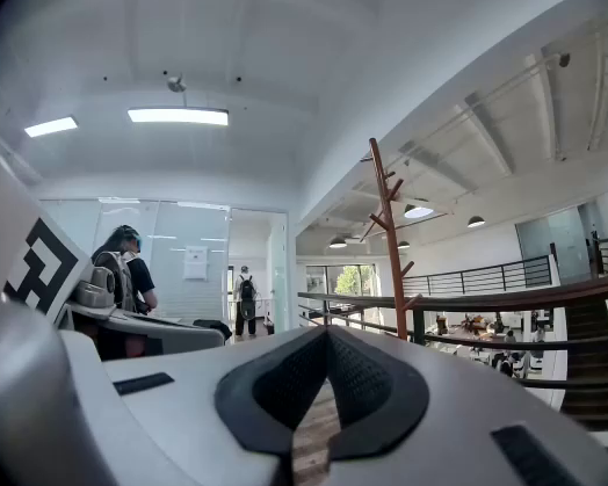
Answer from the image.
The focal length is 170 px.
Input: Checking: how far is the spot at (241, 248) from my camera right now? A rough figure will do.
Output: Close to 453 cm.
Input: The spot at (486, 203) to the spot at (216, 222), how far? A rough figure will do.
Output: Estimated: 670 cm.
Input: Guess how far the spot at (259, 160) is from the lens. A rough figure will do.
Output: Looks like 293 cm.
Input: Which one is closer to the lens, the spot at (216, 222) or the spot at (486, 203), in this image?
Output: The spot at (216, 222) is in front.
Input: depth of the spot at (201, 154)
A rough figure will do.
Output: Close to 263 cm.
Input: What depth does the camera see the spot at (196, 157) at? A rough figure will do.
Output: That's 259 cm.
